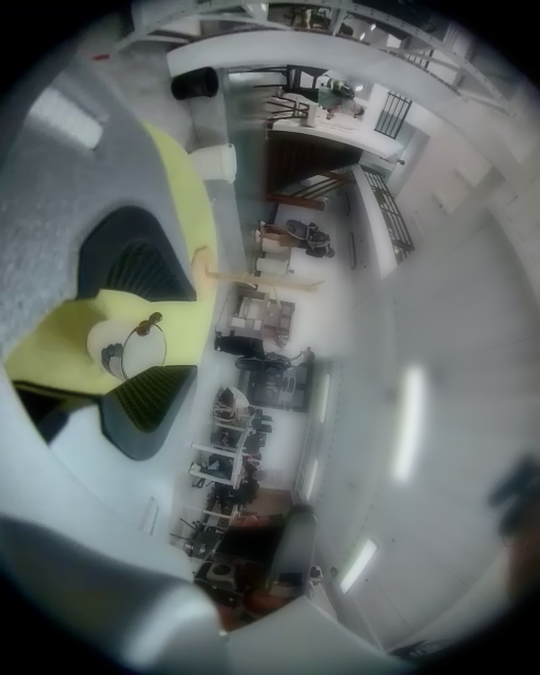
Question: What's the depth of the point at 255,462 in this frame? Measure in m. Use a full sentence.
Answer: Relative to the camera, the point at 255,462 sits at a depth of 3.48 m.

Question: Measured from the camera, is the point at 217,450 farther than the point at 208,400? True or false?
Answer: False.

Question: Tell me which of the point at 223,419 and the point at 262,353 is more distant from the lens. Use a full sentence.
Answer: Between the point at 223,419 and the point at 262,353, the greater distance from the camera belongs to the point at 223,419.

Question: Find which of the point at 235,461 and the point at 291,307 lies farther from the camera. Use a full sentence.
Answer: As for the point at 235,461 and the point at 291,307, the farther away is the point at 291,307.

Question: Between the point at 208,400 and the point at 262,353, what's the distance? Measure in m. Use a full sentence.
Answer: The point at 262,353 lies at a distance from the point at 208,400 of about 1.35 m.

